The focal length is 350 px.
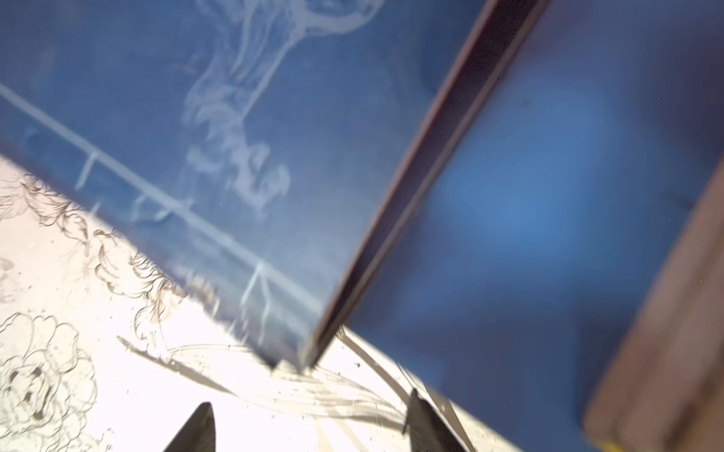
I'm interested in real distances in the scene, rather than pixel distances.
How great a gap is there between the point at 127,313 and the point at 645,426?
290 millimetres

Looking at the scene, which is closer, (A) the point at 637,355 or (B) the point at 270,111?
(B) the point at 270,111

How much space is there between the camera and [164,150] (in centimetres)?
7.1

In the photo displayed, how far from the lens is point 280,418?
239mm

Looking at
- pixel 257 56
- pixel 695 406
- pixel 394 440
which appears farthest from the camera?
pixel 394 440

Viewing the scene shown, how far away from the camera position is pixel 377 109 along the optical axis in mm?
65

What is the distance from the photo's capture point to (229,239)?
0.230 ft

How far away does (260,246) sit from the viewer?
0.227 ft

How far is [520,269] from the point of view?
0.406 ft

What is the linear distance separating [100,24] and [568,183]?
144 millimetres

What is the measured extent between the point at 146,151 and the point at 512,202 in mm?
113

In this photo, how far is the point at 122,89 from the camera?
72mm

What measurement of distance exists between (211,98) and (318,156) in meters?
0.026

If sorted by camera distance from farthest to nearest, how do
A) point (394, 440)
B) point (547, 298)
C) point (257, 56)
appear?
point (394, 440) > point (547, 298) > point (257, 56)

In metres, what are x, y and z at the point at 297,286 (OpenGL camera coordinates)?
(-0.013, -0.011, -0.069)

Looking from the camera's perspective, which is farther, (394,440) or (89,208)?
(394,440)

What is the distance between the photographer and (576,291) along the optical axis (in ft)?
0.405

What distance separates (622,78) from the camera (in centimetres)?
13.9

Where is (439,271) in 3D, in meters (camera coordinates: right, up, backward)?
(0.025, -0.014, -0.122)

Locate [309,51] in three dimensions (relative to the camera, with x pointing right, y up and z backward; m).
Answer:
(-0.010, 0.031, -0.066)

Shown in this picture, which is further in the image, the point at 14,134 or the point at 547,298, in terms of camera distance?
the point at 547,298

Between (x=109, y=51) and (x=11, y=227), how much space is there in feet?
0.975

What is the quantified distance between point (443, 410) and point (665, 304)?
0.537 feet
